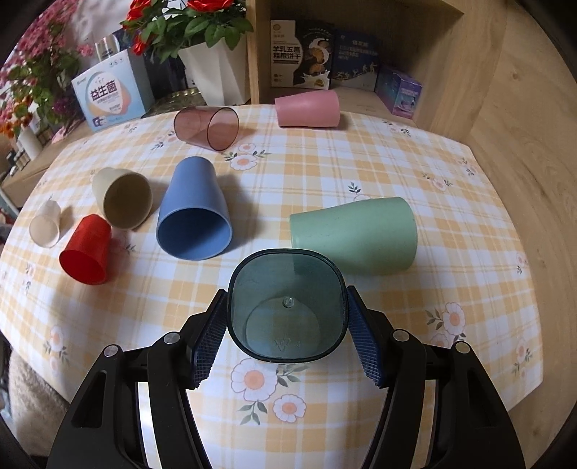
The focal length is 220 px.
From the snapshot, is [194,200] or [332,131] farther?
[332,131]

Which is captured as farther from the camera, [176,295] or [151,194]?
[151,194]

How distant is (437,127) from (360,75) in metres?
0.314

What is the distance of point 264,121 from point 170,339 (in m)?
0.399

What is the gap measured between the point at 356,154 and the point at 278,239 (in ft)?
0.653

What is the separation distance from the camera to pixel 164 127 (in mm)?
378

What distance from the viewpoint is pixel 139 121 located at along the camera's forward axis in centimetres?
41.6

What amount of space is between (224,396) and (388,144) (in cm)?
43.5

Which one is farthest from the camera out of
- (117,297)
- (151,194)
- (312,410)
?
(151,194)

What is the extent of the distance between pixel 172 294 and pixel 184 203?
0.093 metres

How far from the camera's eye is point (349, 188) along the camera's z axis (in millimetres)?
277

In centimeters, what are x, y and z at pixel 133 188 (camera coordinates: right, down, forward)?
(-19.3, -6.6, 23.3)

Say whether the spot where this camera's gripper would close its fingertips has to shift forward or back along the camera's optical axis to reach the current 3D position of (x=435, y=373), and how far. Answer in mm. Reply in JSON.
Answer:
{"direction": "back", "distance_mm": 72}

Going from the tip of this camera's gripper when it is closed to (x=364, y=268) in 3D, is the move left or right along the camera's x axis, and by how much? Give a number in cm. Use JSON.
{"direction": "right", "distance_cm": 6.6}

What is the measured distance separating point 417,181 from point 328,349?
0.312 metres

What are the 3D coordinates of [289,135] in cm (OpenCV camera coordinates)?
(0.8, -17.5, 34.4)

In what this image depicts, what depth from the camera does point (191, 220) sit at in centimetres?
23.0

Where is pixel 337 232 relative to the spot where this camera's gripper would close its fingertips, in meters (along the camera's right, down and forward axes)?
(0.040, -0.042, 0.040)

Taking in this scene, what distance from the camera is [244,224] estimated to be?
0.242 meters

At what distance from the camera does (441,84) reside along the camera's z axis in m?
0.310

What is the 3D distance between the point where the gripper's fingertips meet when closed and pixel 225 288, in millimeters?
92

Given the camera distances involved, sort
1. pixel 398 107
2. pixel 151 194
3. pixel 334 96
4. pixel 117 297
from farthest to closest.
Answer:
pixel 398 107, pixel 334 96, pixel 151 194, pixel 117 297

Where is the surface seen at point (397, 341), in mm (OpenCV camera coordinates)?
(41, 37, 68)

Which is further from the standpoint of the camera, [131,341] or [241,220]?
[241,220]

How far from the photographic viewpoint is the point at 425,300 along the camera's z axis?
194mm

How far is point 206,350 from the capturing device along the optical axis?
7.8cm

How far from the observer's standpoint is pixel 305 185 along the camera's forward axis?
0.277 m
